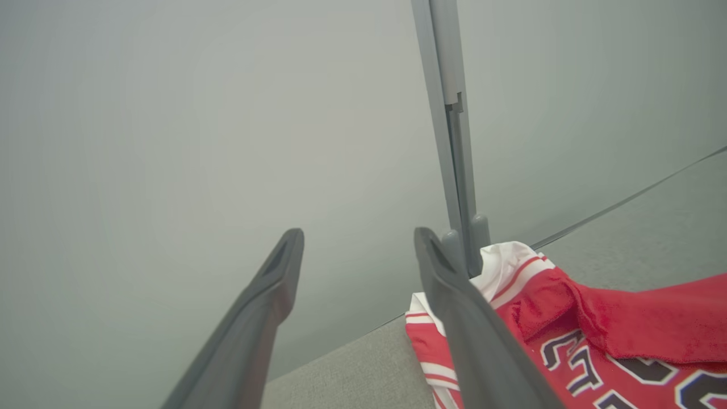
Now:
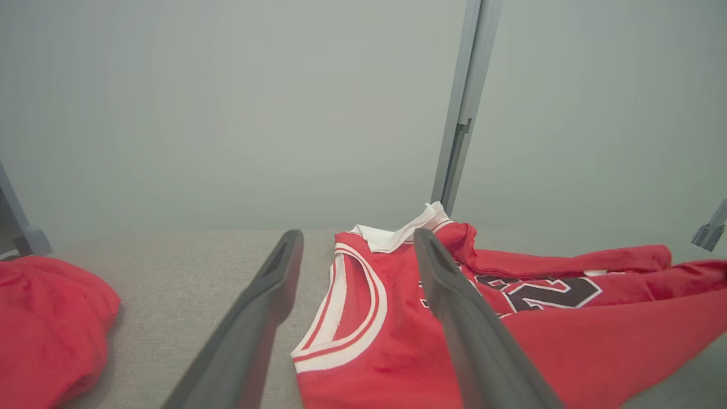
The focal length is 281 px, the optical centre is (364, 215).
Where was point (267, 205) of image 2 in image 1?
hidden
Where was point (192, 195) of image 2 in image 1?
[141, 350]
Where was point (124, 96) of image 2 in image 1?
out of view
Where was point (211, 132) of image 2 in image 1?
[118, 271]
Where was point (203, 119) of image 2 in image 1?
[97, 262]
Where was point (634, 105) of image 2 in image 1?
out of view
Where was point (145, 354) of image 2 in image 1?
out of view
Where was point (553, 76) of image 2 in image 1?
out of view
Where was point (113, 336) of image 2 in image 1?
out of view
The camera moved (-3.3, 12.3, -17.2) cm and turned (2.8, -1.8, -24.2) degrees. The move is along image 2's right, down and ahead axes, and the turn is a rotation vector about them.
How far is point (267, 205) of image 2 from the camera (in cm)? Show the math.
Match in image 1: hidden, so can't triangulate
Estimated depth ≈ 66.6 cm
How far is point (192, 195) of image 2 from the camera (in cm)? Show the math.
Match in image 1: (141, 350)
Lens distortion: too large to triangulate
Estimated depth ≈ 62.6 cm
